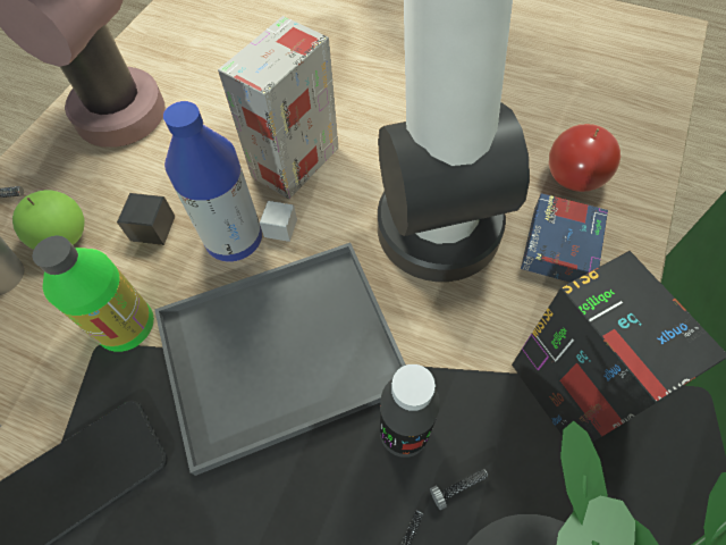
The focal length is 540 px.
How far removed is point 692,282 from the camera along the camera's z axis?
40.12 inches

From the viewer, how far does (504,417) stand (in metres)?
0.51

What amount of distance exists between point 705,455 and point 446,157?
1.171ft

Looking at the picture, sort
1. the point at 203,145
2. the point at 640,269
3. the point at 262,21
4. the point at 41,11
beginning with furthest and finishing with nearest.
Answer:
the point at 262,21, the point at 41,11, the point at 203,145, the point at 640,269

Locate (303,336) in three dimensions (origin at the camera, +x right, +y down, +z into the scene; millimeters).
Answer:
(-61, 65, 549)

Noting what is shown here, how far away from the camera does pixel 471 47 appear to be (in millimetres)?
394

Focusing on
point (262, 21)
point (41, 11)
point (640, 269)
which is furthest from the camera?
point (262, 21)

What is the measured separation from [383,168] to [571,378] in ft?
0.86

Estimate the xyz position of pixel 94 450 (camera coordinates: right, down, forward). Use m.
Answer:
(-0.246, 0.163, 0.493)

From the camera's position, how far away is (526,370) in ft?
1.66

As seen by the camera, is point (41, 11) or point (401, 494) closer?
point (401, 494)

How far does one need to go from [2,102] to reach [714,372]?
2121 mm

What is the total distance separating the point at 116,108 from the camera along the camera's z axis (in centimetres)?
66.3

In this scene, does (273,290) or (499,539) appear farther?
(273,290)

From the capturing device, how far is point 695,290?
38.95 inches

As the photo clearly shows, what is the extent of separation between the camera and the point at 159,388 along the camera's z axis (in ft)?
1.74

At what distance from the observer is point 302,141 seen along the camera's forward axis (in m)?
0.60

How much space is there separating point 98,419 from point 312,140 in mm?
363

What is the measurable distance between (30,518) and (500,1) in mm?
565

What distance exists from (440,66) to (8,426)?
20.14 inches

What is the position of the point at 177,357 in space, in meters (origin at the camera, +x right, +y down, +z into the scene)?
(-0.187, 0.085, 0.542)

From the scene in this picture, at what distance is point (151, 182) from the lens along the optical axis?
0.66 metres
